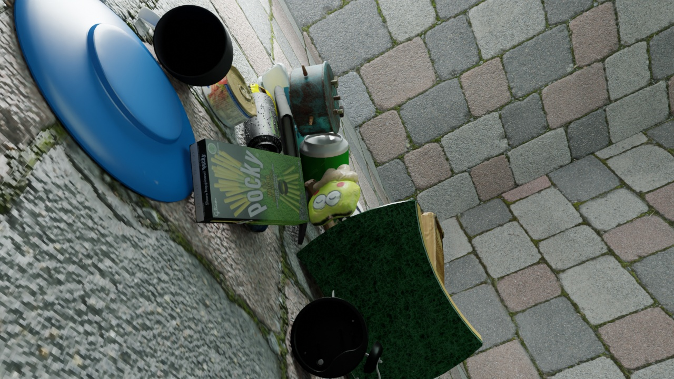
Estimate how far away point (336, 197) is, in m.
0.733
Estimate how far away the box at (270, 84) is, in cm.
100.8
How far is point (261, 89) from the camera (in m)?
0.905
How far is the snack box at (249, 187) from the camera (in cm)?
53.3
